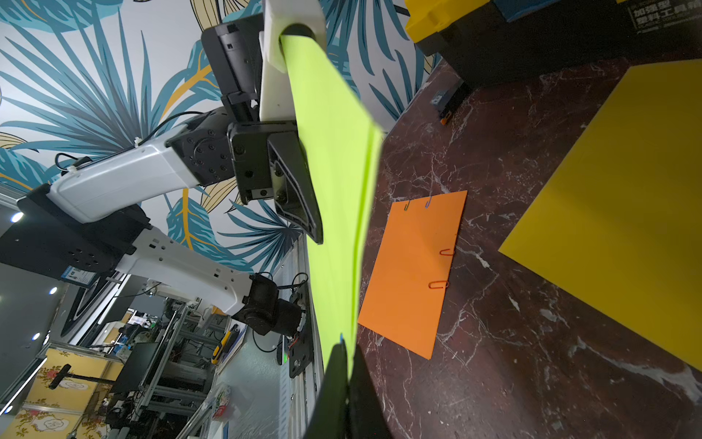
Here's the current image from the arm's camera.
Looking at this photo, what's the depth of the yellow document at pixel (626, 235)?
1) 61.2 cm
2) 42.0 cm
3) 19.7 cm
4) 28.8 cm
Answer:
3
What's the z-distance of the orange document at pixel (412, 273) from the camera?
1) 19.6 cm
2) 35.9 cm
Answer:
2
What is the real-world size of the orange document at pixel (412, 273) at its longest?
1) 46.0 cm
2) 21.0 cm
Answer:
2
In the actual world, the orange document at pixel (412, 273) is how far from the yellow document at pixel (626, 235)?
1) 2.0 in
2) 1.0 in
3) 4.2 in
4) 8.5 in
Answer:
4
